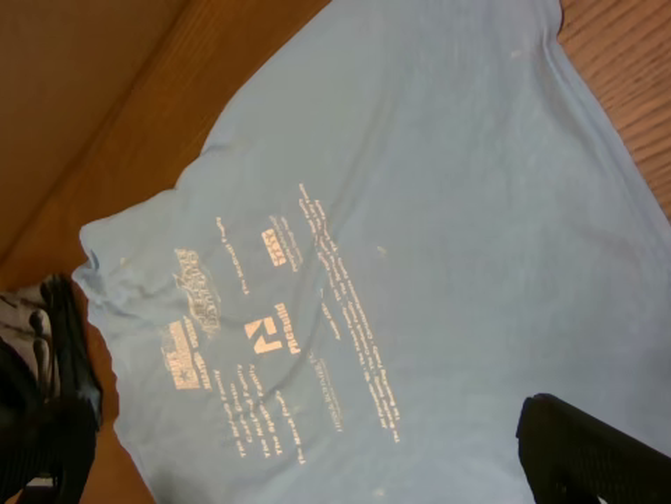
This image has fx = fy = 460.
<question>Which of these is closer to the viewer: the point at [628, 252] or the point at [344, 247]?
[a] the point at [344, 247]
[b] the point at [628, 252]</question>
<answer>b</answer>
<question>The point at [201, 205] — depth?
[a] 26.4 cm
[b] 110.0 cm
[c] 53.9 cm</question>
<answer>c</answer>
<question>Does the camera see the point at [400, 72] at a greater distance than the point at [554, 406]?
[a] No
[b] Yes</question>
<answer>b</answer>
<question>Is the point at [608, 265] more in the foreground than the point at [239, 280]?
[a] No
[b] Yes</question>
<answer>b</answer>
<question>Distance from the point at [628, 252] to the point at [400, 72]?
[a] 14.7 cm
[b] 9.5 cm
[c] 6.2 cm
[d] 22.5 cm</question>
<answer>d</answer>
